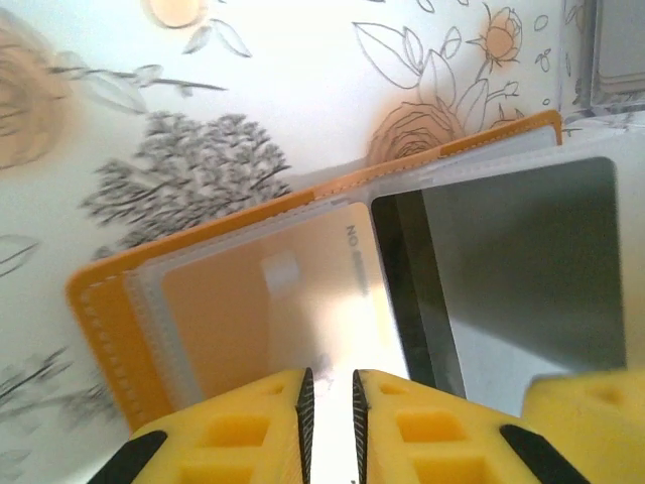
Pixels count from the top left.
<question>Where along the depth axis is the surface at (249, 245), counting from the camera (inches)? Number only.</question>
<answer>3.5</answer>
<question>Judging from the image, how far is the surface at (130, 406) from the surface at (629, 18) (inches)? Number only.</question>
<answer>7.8</answer>
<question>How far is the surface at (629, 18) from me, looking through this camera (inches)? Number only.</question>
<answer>5.5</answer>
